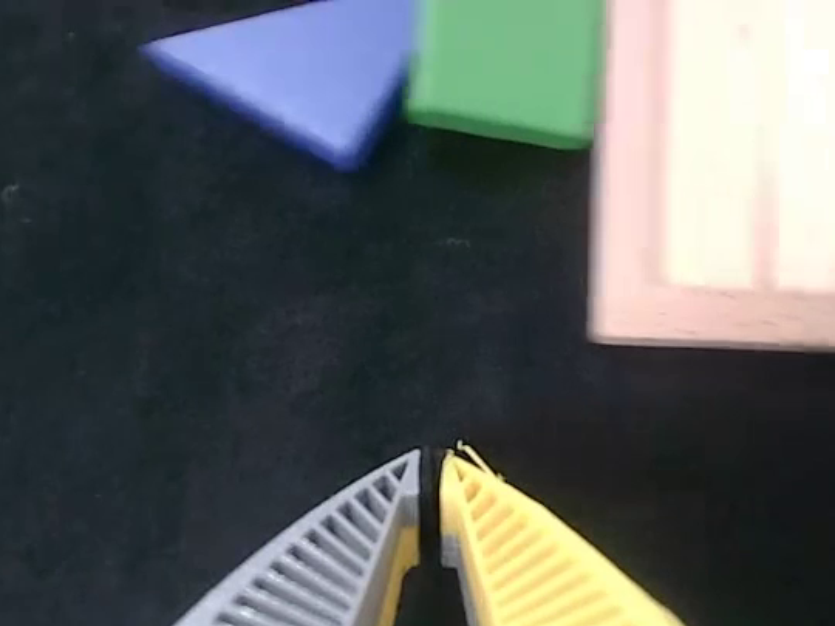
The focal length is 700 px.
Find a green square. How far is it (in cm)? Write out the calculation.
Location: (506, 70)
Edge pixels: (409, 68), (598, 74)
Apparent size = √((598 - 409)² + (74 - 68)²) = 189 px
Real size ≈ 3.6 cm
Depth = focal length × real size / apparent size = 700 × 3.6 / 189 = 13.3 cm
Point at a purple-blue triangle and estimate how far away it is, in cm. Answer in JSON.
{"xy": [299, 70], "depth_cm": 13.8}
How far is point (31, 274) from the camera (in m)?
0.141
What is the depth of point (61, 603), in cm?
13.5
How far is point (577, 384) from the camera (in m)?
0.137
